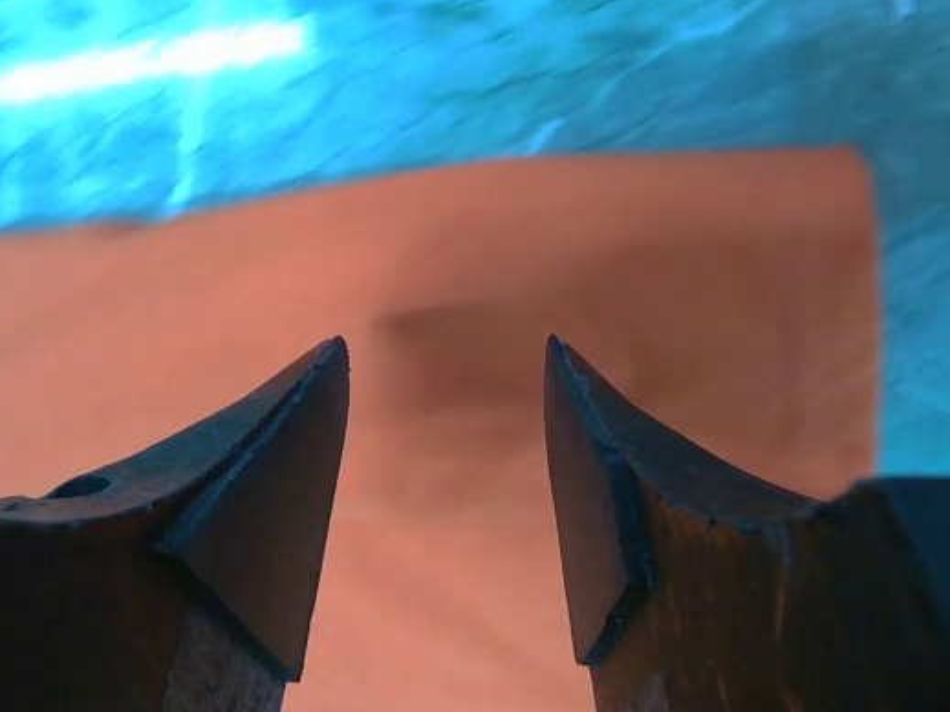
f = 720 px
how much to nudge the hand left or right for the orange cloth located at (x=33, y=357)
Use cm. Answer: left by 10.6 centimeters
How far does the hand need to go straight ahead to be even with the orange cloth located at (x=33, y=357), in cm? Answer: about 1.7 centimeters
